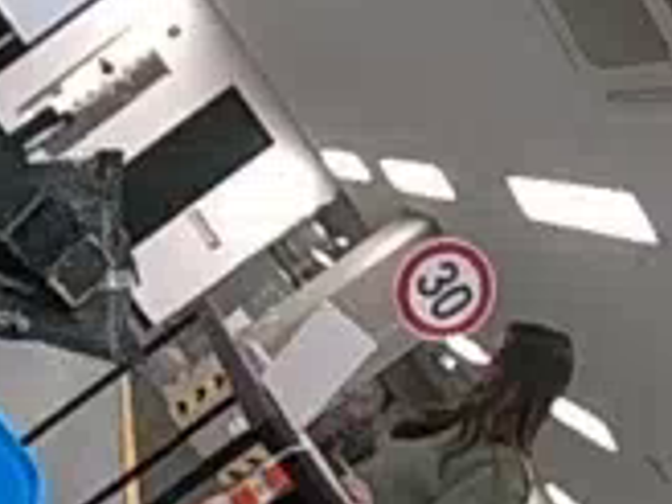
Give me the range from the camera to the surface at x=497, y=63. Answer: About 173 inches
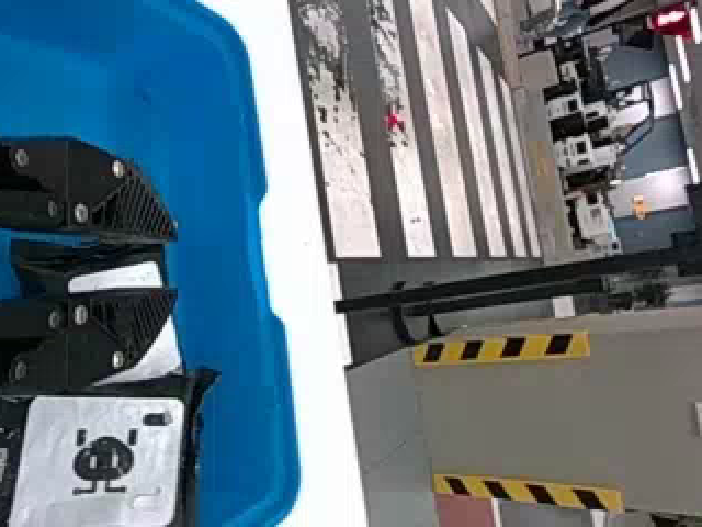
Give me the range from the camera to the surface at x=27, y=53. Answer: About 11 inches
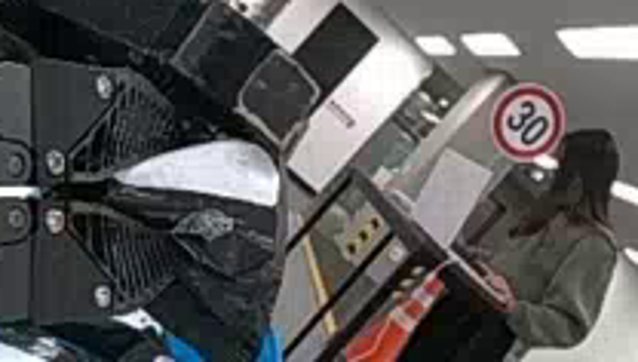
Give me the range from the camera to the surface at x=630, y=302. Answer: About 274 inches
